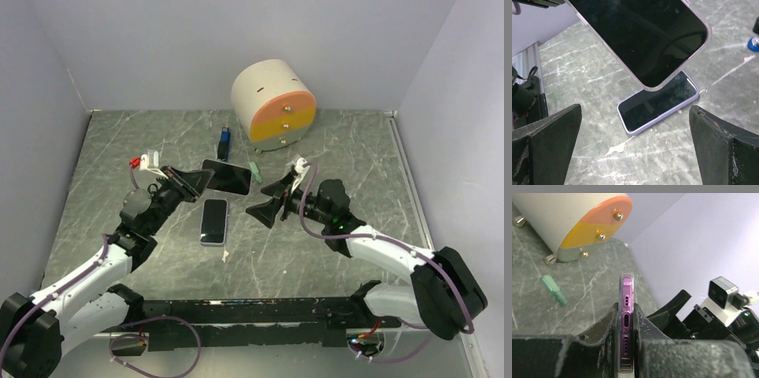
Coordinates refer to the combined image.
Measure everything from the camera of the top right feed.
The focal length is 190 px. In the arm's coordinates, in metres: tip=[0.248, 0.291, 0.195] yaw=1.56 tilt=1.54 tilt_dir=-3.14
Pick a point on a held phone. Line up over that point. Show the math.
Held phone: at (637, 25)
Spot straight below the gripper: (680, 168)
Gap right in the image ≈ 0.012 m (measured parallel to the ground, though from here the point appears left of the landing spot)
Gap up in the image ≈ 0.062 m
Image right, in the arm's axes = (cos(yaw), sin(yaw)) = (cos(1.56), sin(1.56)) = (0.011, 1.000)
Image up, in the arm's axes = (-sin(yaw), cos(yaw)) = (-1.000, 0.011)
Move = gap right * image right + gap up * image up = 0.012 * (0.011, 1.000) + 0.062 * (-1.000, 0.011) = (-0.062, 0.013) m
Target = tip + move = (0.248, 0.291) + (-0.062, 0.013) = (0.186, 0.304) m
Distance to move = sqrt((-0.062)^2 + 0.013^2) = 0.063 m
Lined up already (within 0.02 m)? 0.063 >= 0.02, so no
